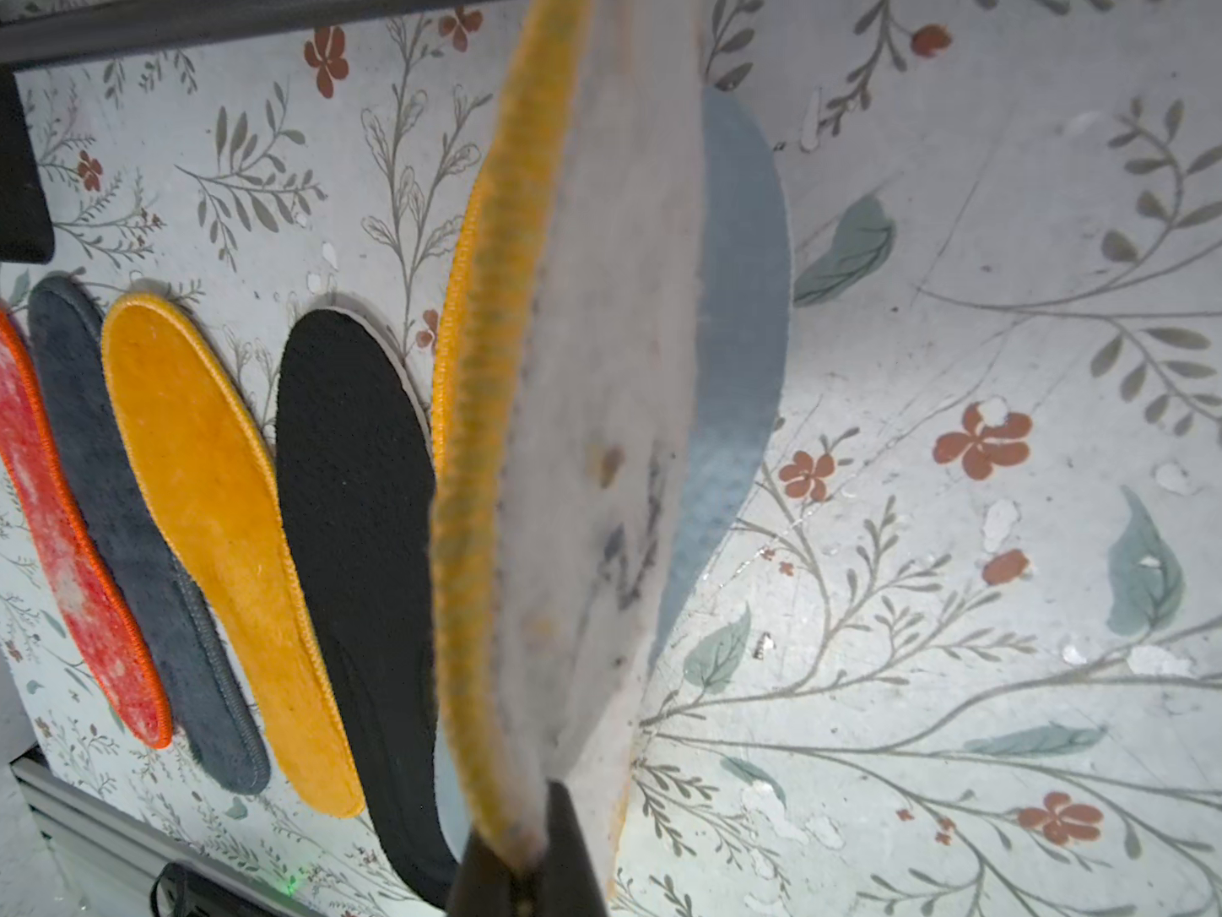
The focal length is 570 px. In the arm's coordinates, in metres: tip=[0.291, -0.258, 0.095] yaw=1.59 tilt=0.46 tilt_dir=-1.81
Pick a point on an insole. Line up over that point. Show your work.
Insole: at (191, 437)
Where the gripper would land: (664, 578)
Error right in the image ≈ -0.205 m
Error up in the image ≈ 0.018 m
Image right, in the arm's axes = (cos(yaw), sin(yaw)) = (cos(1.59), sin(1.59)) = (-0.019, 1.000)
Image up, in the arm's axes = (-sin(yaw), cos(yaw)) = (-1.000, -0.019)
Move = error right × image right + error up × image up = -0.205 × (-0.019, 1.000) + 0.018 × (-1.000, -0.019) = (-0.014, -0.205) m
Target = tip + move = (0.291, -0.258) + (-0.014, -0.205) = (0.277, -0.463) m
Distance to move = √((-0.014)² + (-0.205)²) = 0.205 m
Already lined up (within 0.02 m)? 0.205 ≥ 0.02, so no
